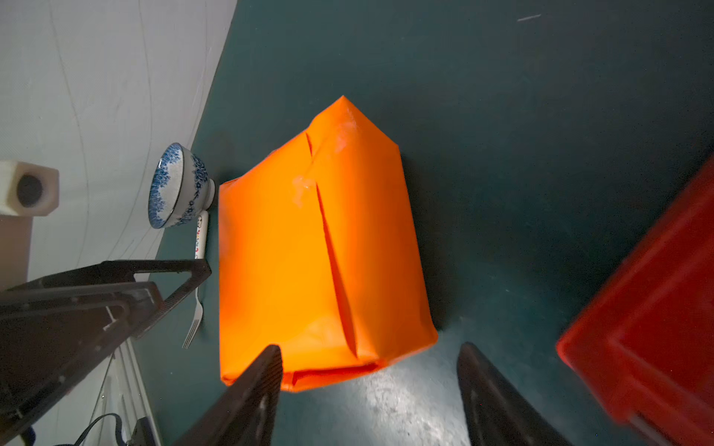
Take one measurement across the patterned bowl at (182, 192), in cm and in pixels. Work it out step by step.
Physical size: about 9.7 cm
Edges: (169, 226), (194, 155)
Size in pixels = sqrt((194 - 169)^2 + (226 - 155)^2) = 75 px
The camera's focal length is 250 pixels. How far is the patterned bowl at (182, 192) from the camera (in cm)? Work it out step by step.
Distance = focal length * physical size / size in pixels = 250 * 9.7 / 75 = 32.3 cm
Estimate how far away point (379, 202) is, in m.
0.146
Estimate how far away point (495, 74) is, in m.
0.177
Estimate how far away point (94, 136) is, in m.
0.408
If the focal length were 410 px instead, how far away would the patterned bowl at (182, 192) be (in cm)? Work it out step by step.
Distance = focal length * physical size / size in pixels = 410 * 9.7 / 75 = 53.0 cm
